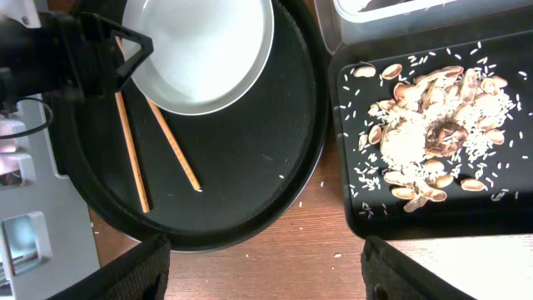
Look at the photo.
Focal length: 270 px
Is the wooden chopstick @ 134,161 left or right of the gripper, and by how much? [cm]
left: 17.0
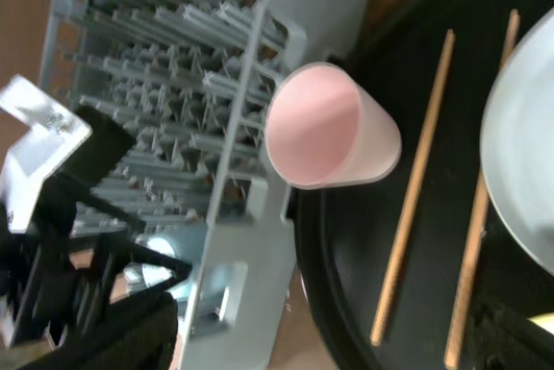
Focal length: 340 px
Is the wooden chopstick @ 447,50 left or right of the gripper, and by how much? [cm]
right: 9.2
